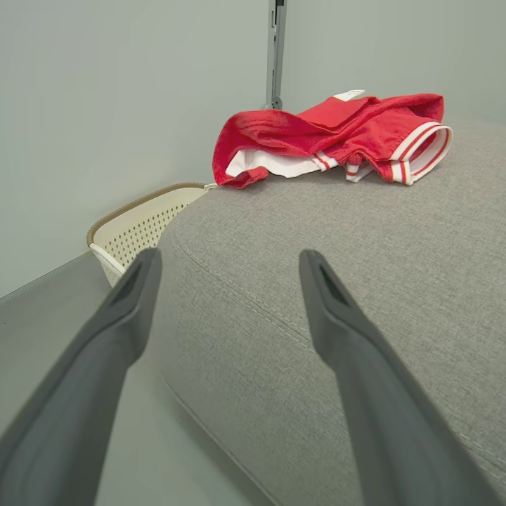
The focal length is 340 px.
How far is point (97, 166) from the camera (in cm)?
65.5
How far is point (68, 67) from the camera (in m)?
0.55
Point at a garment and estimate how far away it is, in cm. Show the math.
Position in the image: (365, 134)
Opposite edges: (216, 143), (450, 138)
Apparent span = sqrt((450 - 216)^2 + (143 - 138)^2) = 234 px
Physical span: about 23.6 cm
Depth = focal length * physical span / apparent span = 340 * 23.6 / 234 = 34.3 cm
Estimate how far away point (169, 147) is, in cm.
76.4
